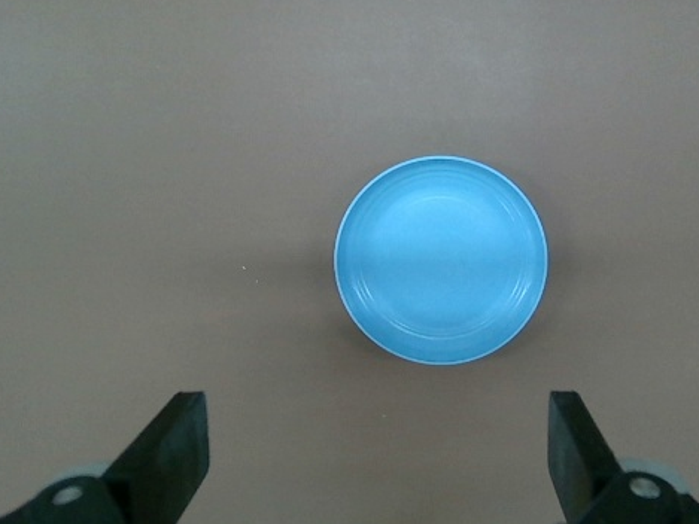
Please work out how wide the blue plate at (438, 246) is. Give it in centimeters. Roughly is fine. Leave out the unit.
Answer: 20
What's the camera's distance to the blue plate at (438, 246) (centimeters)? Roughly is fine. Leave out the unit.
Answer: 55
